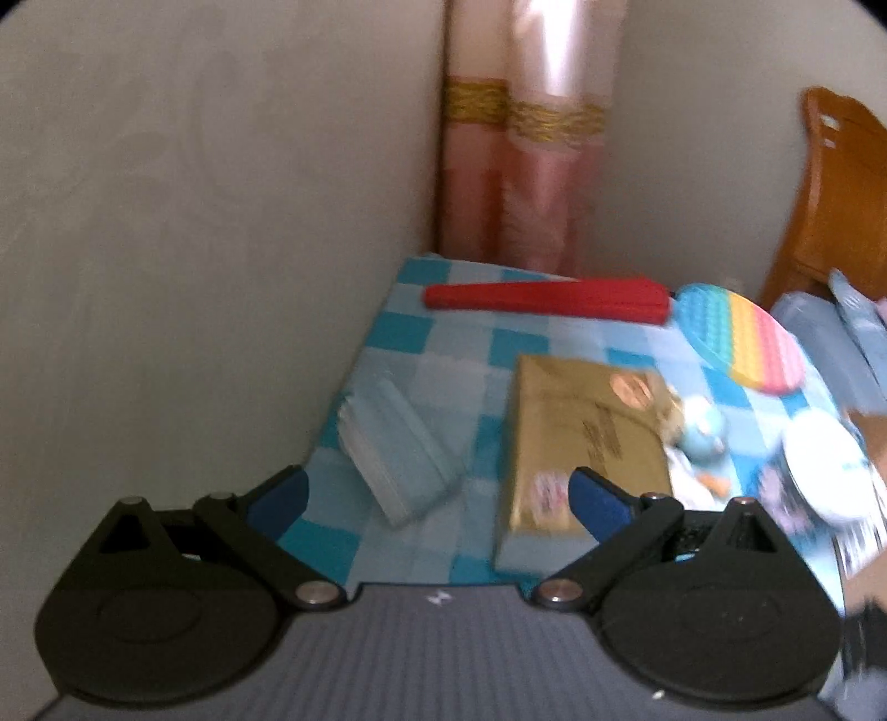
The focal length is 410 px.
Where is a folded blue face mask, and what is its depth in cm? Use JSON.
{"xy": [397, 452], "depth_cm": 24.8}
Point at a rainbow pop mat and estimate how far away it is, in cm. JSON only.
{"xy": [743, 344], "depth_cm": 38.9}
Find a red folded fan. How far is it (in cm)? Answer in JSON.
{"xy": [549, 300], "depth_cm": 41.4}
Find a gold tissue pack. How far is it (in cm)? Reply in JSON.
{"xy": [582, 438], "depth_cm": 21.9}
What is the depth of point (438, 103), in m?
0.486
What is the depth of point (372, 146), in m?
0.294
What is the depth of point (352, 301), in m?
0.328
